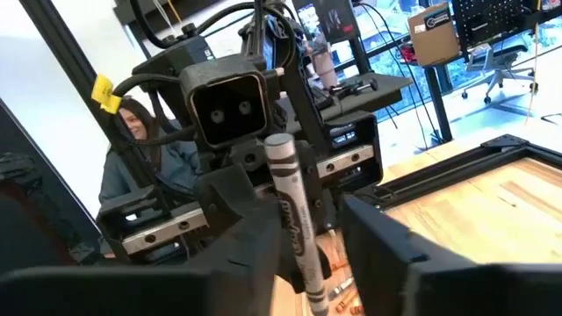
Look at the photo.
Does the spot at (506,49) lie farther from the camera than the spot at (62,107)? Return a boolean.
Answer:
True
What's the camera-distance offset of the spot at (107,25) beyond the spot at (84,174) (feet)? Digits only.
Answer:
2
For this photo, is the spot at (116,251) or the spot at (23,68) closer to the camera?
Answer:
spot at (116,251)
